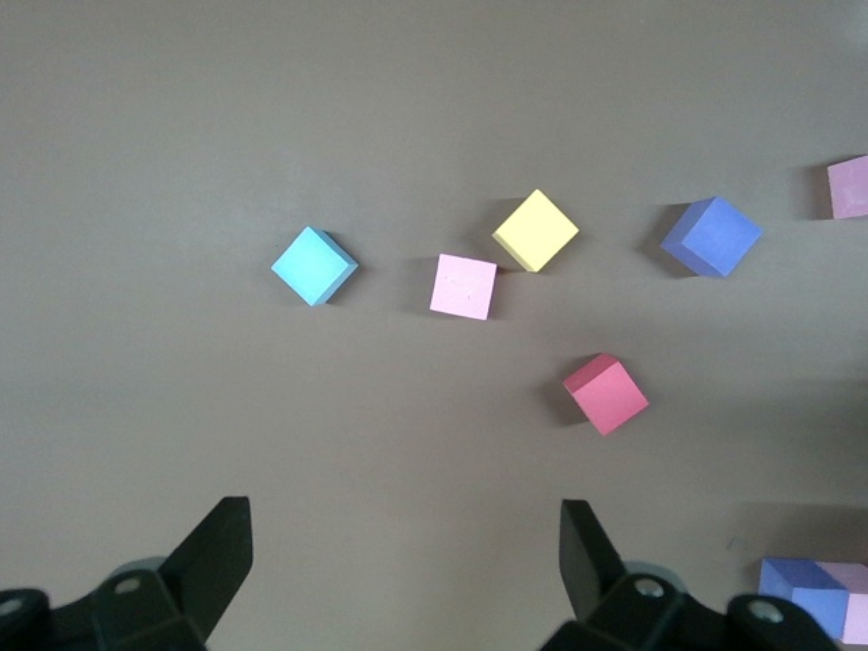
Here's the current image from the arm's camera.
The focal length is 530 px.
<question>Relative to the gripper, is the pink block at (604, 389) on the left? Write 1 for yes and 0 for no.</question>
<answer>0</answer>
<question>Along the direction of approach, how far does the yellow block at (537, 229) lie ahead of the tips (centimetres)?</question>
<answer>38.8 centimetres</answer>
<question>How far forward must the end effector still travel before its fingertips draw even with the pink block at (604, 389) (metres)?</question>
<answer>0.394 metres</answer>
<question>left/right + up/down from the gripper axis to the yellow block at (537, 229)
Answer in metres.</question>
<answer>Right 0.111 metres; up 0.133 metres</answer>
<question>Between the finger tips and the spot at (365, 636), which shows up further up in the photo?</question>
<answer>The finger tips</answer>
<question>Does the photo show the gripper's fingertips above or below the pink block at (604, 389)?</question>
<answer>Below</answer>
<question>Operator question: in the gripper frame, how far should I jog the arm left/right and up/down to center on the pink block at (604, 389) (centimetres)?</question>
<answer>Right 18.6 centimetres; down 3.5 centimetres</answer>
